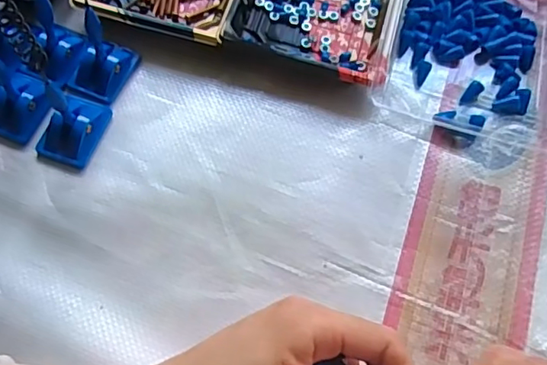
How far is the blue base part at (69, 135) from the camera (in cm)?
35.3
